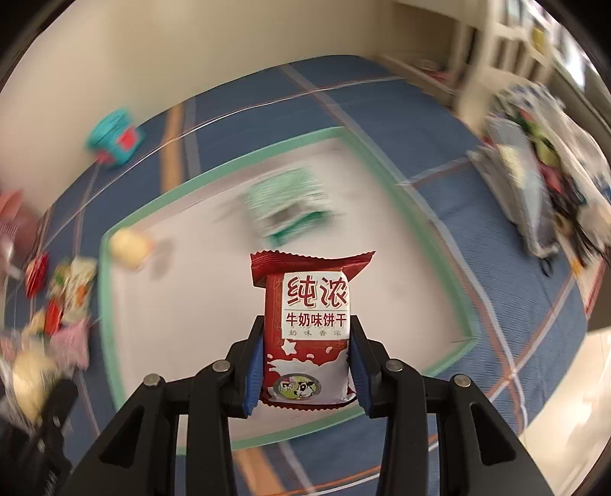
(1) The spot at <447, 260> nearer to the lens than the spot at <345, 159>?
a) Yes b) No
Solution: a)
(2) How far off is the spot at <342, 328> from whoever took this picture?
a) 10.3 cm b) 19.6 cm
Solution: a)
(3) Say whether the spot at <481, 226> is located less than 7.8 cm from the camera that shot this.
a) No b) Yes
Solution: a)
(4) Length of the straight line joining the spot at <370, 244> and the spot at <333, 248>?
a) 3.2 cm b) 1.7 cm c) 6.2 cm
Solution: a)
